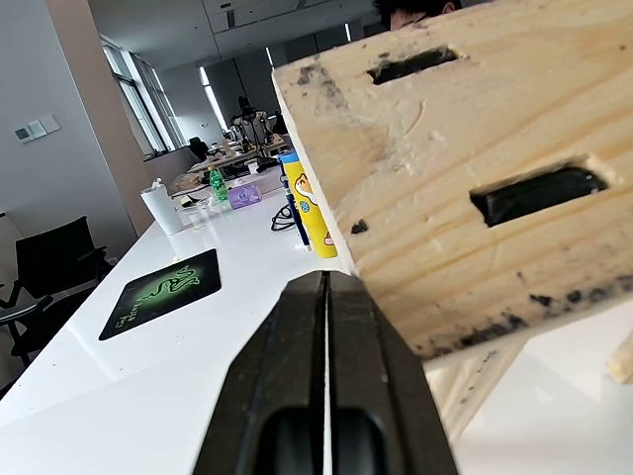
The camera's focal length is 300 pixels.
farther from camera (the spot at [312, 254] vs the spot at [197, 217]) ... the spot at [197, 217]
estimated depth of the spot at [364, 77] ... 12.4 cm
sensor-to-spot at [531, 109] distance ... 10.6 cm
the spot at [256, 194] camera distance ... 122.4 cm
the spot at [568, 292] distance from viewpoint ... 7.9 cm
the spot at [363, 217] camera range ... 9.8 cm
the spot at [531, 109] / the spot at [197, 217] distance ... 132.0 cm
